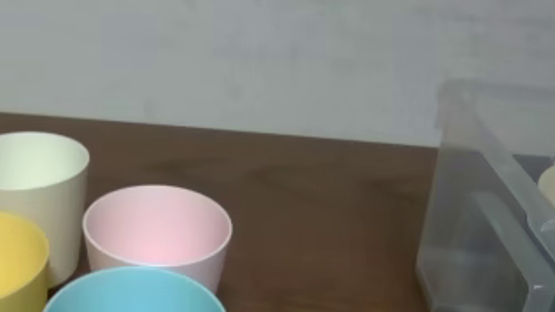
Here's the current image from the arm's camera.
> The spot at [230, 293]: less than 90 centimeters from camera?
Yep
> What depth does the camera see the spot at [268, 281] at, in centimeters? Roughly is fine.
39 centimeters
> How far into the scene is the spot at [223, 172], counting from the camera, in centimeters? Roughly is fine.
53 centimeters
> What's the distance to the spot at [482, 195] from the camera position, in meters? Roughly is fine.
0.32 meters
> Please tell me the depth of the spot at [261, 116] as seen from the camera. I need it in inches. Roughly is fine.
24 inches
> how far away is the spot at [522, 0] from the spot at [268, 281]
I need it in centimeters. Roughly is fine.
38 centimeters
